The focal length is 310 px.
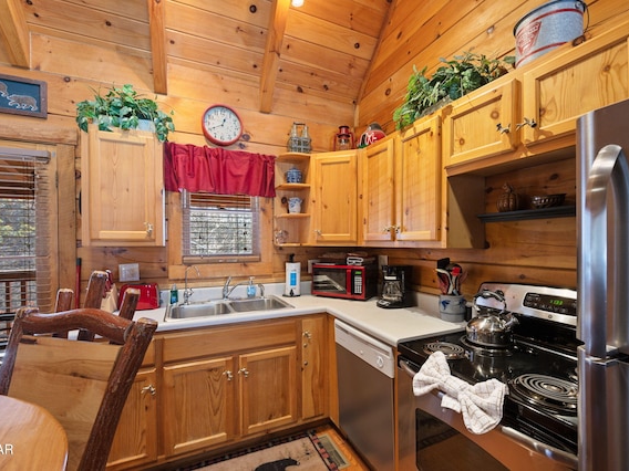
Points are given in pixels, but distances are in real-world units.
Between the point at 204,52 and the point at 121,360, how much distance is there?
7.93 feet

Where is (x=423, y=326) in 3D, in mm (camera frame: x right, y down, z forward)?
(604, 505, 1696)

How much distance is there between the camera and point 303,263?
279cm

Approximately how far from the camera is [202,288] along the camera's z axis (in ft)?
7.99

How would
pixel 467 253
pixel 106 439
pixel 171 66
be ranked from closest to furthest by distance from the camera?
pixel 106 439, pixel 467 253, pixel 171 66

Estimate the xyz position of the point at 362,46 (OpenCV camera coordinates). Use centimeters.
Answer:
(43, -166, 271)

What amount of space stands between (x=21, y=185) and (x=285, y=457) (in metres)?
2.40

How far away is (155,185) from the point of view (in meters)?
2.03

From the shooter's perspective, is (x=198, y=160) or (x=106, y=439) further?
(x=198, y=160)

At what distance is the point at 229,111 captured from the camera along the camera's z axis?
2542 millimetres

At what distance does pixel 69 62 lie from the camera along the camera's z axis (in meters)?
2.14

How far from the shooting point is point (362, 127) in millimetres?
2940

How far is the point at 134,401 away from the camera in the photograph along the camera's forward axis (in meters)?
1.70

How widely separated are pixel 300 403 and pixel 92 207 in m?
1.82

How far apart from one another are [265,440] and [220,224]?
1599mm

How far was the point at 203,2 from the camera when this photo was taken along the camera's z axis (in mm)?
2253

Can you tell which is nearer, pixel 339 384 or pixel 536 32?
pixel 536 32

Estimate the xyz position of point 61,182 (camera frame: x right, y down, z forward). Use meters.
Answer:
(-1.68, -0.35, 2.08)

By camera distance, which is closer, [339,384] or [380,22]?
[339,384]

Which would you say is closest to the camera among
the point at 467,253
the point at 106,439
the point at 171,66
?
the point at 106,439

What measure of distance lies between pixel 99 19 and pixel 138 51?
277 millimetres

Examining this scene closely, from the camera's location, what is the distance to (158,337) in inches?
69.6

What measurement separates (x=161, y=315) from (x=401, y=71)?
8.29 ft
